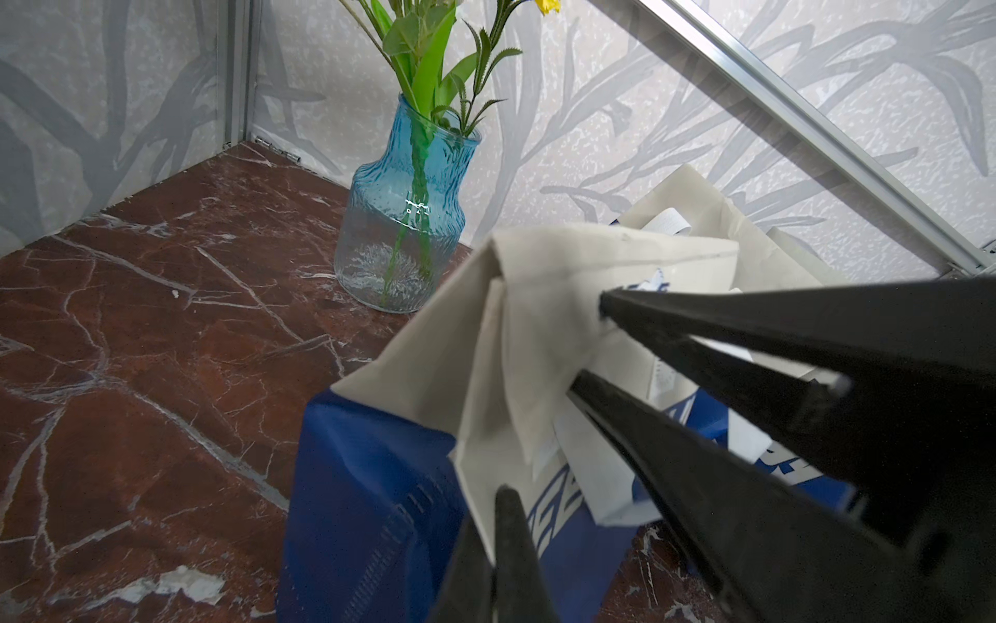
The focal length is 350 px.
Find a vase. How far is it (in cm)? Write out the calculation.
Position in the image: (402, 221)
Edge pixels: (361, 301), (445, 128)
Span in the image = √((445 − 361)² + (301 − 128)²) = 192 px
Actual span ≈ 19.0 cm
Depth = focal length × actual span / span in the image = 350 × 19.0 / 192 = 34.6 cm
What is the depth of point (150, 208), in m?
0.34
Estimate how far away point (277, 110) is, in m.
0.51
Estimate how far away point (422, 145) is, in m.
0.33
